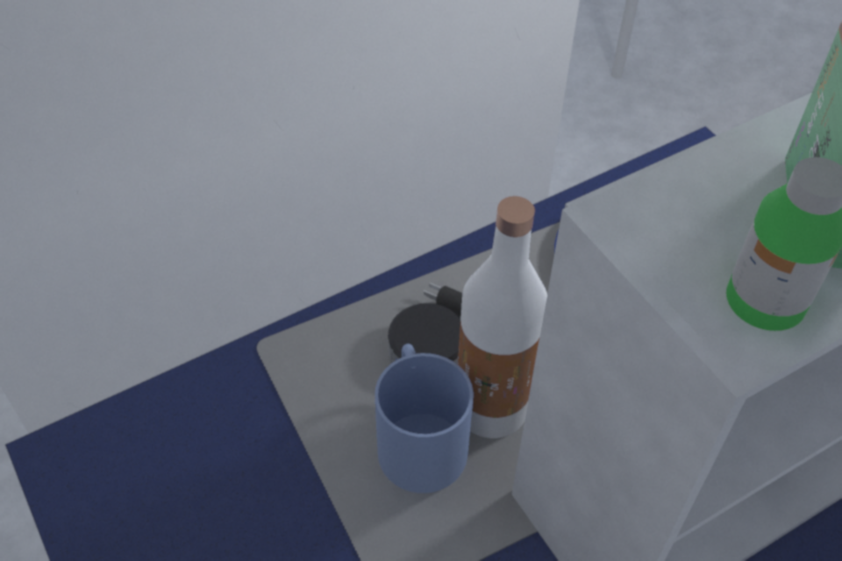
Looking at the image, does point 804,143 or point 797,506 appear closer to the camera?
point 804,143

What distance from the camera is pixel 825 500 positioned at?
95.1cm

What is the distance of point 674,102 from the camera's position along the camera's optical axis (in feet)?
7.74

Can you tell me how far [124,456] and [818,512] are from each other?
686mm

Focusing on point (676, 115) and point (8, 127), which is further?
point (676, 115)

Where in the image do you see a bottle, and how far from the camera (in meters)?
(789, 247), 0.530 meters

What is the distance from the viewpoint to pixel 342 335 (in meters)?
1.08

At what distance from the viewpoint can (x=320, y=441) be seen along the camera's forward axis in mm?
998

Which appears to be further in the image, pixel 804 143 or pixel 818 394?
pixel 818 394

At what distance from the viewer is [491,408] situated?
95.8 centimetres

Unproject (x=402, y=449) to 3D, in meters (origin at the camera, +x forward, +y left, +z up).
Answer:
(0.904, 0.017, -0.155)

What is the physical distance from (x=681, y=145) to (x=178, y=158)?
2.129ft

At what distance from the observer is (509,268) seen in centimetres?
82.5

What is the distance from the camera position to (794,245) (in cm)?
52.9

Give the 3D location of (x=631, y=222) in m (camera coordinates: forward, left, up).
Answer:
(0.638, -0.136, 0.038)

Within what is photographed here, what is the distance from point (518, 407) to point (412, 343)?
136 mm

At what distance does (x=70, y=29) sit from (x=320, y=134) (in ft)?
1.30

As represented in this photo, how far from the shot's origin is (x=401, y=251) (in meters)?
1.66
